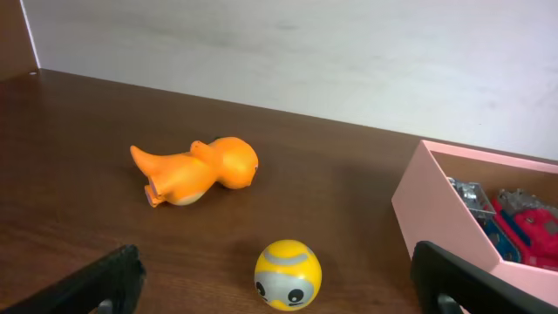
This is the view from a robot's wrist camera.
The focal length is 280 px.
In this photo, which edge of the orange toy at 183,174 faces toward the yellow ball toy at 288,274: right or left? Right.
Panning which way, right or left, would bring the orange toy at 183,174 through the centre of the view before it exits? Left.
